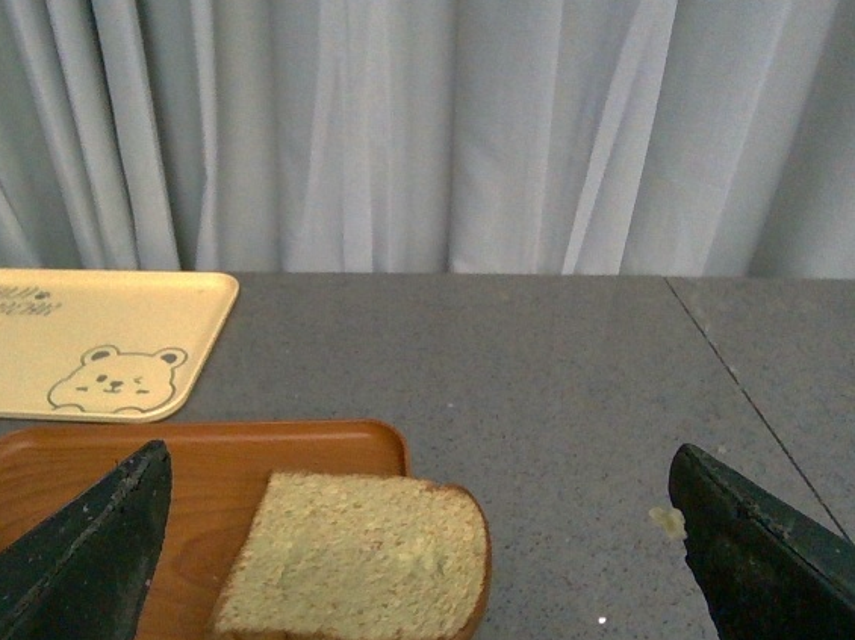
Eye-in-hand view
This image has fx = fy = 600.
(1) How should I move — left/right, up/down — so the gripper aims at the slice @ (359, 571) in metres? Format: JSON Count right and up as positive.
Solution: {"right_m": -0.015, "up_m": -0.210}
(2) In the end effector frame, what up/down move lines me up with the wooden tray @ (32, 469) in metres? Format: JSON Count up as positive.
Solution: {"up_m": -0.235}
(3) The slice @ (359, 571) — how far ahead of the fingertips along the approach axis in metres? Format: JSON
Solution: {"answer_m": 0.140}
(4) Is the wooden tray @ (32, 469) located on the left relative to the gripper in this image? Format: JSON
Solution: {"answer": true}
